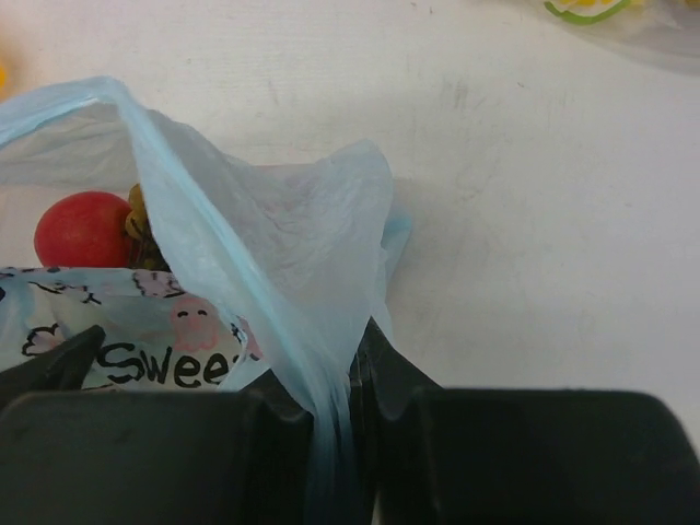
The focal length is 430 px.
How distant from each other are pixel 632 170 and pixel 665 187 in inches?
1.21

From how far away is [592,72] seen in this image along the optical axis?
1.218 feet

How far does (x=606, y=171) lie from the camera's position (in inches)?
14.48

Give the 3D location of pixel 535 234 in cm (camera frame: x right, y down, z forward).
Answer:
(16.2, -2.3, 37.0)

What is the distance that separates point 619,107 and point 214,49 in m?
0.366

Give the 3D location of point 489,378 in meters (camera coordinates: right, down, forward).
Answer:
(0.122, 0.101, 0.369)

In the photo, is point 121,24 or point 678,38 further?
point 121,24

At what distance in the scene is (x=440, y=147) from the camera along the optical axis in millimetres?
379

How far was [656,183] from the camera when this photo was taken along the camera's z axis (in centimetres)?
36.4

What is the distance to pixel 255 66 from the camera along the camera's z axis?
395 mm

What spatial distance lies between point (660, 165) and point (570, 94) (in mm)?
97

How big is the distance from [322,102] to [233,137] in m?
0.087

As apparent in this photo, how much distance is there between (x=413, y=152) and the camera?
0.381 meters

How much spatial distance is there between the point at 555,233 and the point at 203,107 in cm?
33.5

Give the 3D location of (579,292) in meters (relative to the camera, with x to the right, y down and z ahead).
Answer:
(0.198, 0.027, 0.366)

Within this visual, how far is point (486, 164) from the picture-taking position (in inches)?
14.79

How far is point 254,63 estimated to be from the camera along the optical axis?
1.296ft

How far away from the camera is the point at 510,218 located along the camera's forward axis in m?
0.373

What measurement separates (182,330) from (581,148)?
1.165ft
